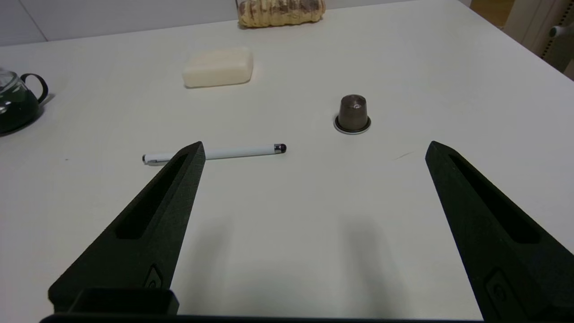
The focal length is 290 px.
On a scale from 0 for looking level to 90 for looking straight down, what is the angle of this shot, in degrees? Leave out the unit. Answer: 44
